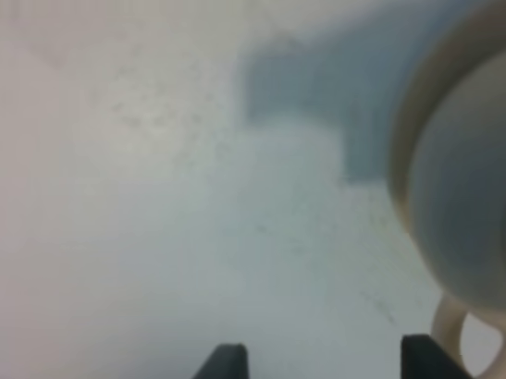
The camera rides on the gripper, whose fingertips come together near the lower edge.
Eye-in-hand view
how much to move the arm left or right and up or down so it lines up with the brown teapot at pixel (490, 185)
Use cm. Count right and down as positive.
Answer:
(4.6, -2.8)
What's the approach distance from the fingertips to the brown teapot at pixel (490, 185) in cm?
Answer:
3.9
